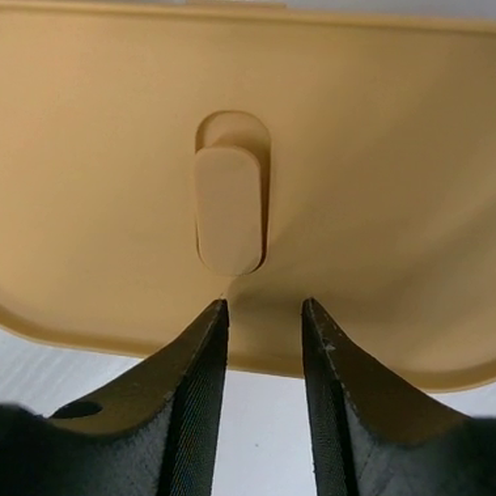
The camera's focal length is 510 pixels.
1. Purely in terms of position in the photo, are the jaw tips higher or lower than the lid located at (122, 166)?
lower
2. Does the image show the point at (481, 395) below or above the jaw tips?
below
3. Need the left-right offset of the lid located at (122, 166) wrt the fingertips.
3.7 centimetres left
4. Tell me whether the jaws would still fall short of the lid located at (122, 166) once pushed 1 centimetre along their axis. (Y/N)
Y
